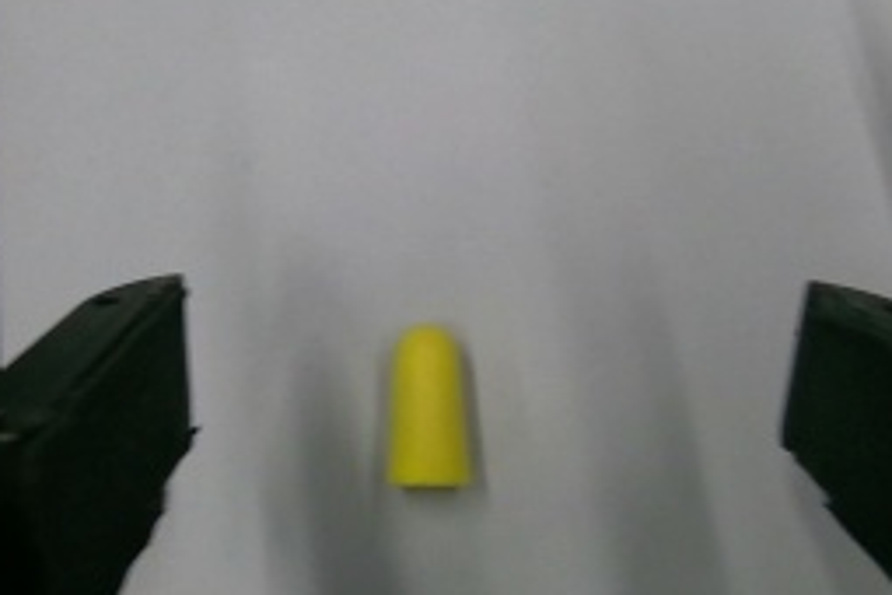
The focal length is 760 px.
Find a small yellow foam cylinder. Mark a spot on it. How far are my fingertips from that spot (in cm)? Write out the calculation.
Where the fingertips would meet: pixel (471, 303), depth ≈ 11.2 cm
Small yellow foam cylinder: pixel (432, 439), depth ≈ 11.1 cm
Forward = object depth - fingertip depth = 11.1 - 11.2 = -0.1 cm
Right of the fingertips ≈ -0.6 cm
Down from the fingertips ≈ 2.0 cm
Total distance = √(forward² + right² + down²) = √((-0.1)² + (-0.6)² + 2.0²) = 2.1 cm
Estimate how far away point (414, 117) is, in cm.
13.6
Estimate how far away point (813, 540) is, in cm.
11.6
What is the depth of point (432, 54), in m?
0.14
